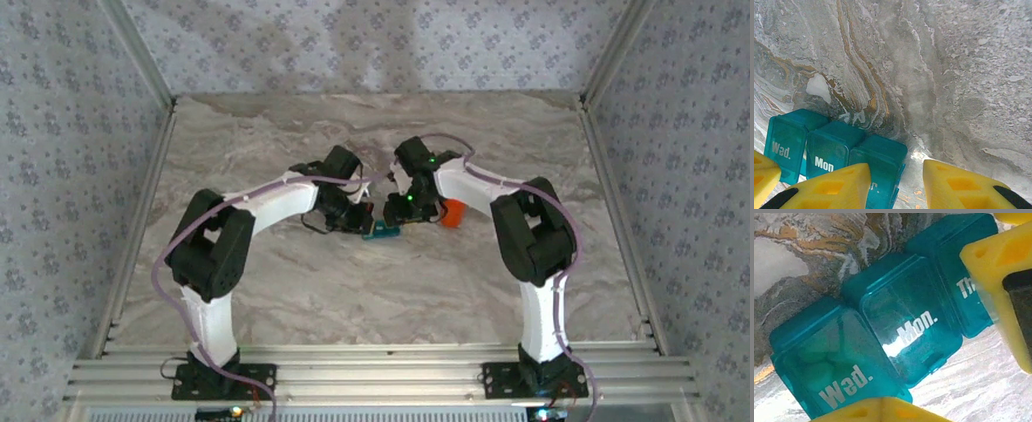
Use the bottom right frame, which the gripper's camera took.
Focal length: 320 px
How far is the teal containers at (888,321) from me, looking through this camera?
The teal containers at (888,321) sits about 4 inches away.
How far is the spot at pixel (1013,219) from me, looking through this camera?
The spot at pixel (1013,219) sits about 5 inches away.
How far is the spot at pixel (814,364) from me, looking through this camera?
The spot at pixel (814,364) sits about 4 inches away.
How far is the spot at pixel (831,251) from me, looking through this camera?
The spot at pixel (831,251) sits about 4 inches away.
